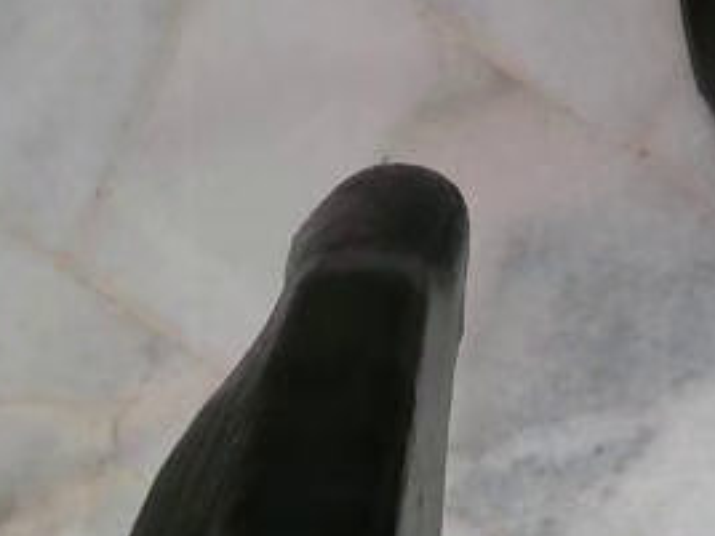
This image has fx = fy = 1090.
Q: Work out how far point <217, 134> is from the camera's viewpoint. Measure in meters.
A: 0.673 m
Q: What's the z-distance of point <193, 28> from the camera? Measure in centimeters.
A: 66.0 cm
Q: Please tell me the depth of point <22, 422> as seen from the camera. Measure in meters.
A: 0.750 m
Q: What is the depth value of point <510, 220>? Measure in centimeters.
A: 64.2 cm
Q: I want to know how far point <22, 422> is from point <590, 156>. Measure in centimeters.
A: 40.0 cm
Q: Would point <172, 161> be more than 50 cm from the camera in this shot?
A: yep
